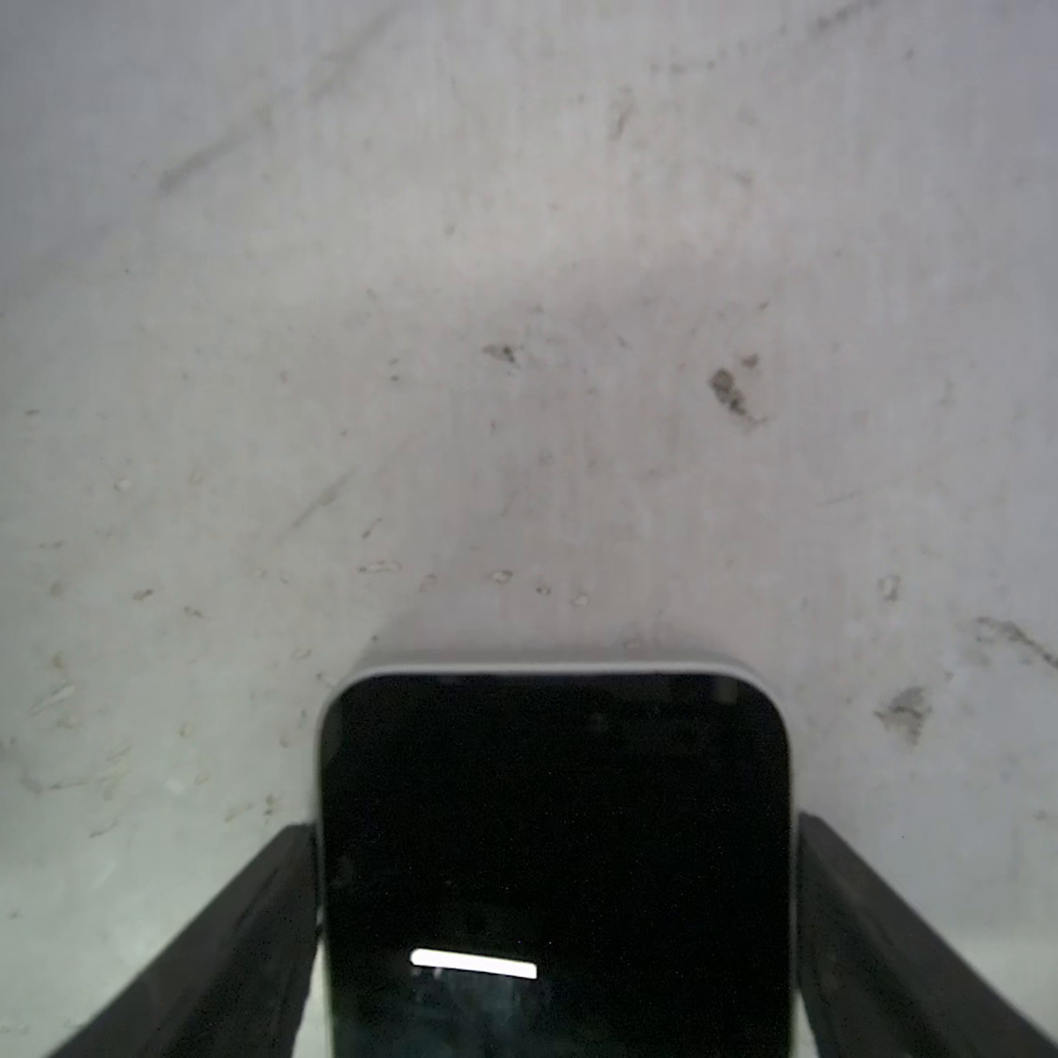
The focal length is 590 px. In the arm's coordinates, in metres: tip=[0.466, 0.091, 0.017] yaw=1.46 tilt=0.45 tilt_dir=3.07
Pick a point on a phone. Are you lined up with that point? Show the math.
Phone: pixel (555, 870)
Spot straight below the gripper: (547, 855)
Error right in the picture ≈ 0.001 m
Error up in the picture ≈ 0.002 m
Picture right, in the arm's axes = (cos(yaw), sin(yaw)) = (cos(1.46), sin(1.46)) = (0.111, 0.994)
Picture up, in the arm's axes = (-sin(yaw), cos(yaw)) = (-0.994, 0.111)
Move = error right × picture right + error up × picture up = 0.001 × (0.111, 0.994) + 0.002 × (-0.994, 0.111) = (-0.002, 0.001) m
Target = tip + move = (0.466, 0.091) + (-0.002, 0.001) = (0.464, 0.092) m
Length of the move = √((-0.002)² + 0.001²) = 0.002 m
Lined up (within 0.02 m)? 0.002 < 0.02, so yes
